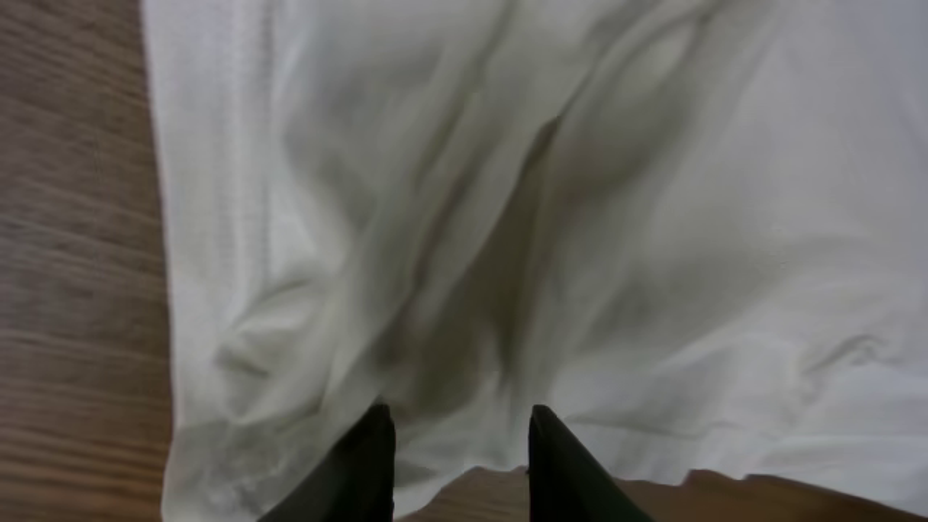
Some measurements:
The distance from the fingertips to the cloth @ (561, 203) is 63 mm.
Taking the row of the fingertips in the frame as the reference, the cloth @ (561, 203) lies above it.
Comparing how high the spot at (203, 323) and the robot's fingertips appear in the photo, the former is higher.
